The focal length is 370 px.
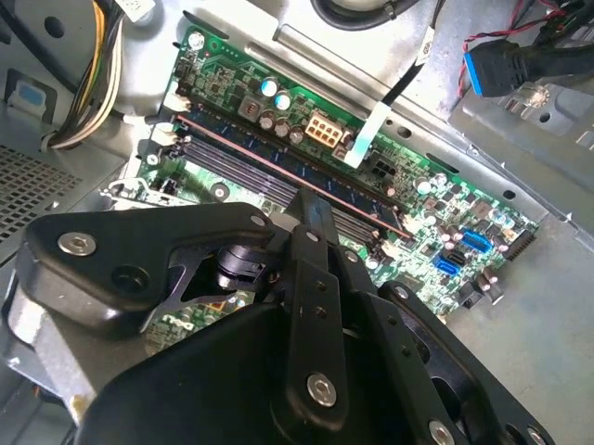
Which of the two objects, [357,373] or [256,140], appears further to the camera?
[256,140]

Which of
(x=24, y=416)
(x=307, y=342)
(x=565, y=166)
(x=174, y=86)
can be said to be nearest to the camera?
(x=307, y=342)

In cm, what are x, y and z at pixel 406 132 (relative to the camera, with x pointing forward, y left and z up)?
(22.1, -6.7, 5.4)

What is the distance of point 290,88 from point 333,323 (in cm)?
15.1

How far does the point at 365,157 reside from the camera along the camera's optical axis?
0.21 m

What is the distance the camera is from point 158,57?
20.1 cm

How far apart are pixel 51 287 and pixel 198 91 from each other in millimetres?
159

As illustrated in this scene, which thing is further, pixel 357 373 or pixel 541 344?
pixel 541 344

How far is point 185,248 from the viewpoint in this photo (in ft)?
0.29

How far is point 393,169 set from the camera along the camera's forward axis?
0.690 feet

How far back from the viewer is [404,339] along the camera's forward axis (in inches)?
3.31

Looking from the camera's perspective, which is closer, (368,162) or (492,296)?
(368,162)

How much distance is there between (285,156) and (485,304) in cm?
17.8

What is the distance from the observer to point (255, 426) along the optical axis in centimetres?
5.9

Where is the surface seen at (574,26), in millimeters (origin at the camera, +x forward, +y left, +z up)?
(140, -107, 75)

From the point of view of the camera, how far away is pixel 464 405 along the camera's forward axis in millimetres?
88

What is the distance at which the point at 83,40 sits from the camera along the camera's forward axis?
0.645 ft

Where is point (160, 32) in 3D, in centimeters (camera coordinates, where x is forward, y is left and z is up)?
(19.5, 7.3, 10.2)

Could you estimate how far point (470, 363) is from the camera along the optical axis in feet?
0.31

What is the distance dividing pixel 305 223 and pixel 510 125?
0.343 feet

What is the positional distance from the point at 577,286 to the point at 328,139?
6.45 inches

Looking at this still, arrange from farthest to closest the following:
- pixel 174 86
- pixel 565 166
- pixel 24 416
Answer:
pixel 24 416
pixel 174 86
pixel 565 166

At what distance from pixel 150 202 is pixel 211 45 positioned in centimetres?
9.5
